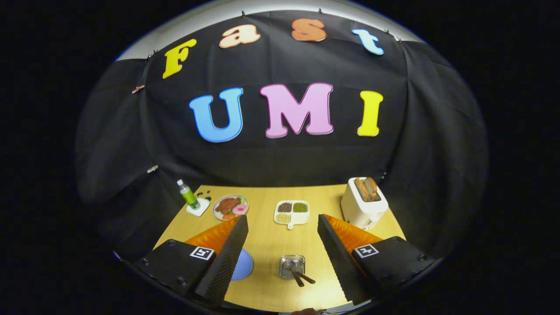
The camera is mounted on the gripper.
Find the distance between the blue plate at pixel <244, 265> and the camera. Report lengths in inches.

14.4 in

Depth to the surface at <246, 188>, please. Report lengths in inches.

33.5 in

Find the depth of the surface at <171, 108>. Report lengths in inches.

24.8 in

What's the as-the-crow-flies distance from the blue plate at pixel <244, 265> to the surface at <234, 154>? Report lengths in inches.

25.2 in

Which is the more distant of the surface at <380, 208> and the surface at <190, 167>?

the surface at <190, 167>

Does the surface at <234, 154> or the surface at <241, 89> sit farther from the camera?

the surface at <234, 154>

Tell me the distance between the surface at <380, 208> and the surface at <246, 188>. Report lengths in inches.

28.5 in

